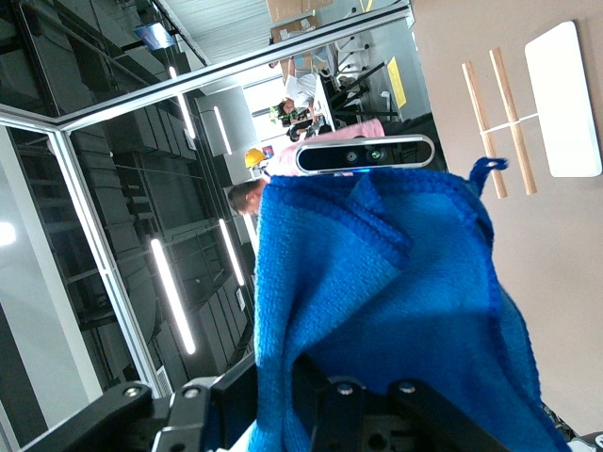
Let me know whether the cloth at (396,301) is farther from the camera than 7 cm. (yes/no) Yes.
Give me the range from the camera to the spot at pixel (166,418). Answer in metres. Around 0.101 m.
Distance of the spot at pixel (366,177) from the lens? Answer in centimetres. Around 13.1 cm.
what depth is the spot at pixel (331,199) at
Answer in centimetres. Around 12.1 cm.
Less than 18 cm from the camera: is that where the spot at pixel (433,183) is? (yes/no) Yes.
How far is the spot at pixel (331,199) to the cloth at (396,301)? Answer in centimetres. Around 4.4 cm.
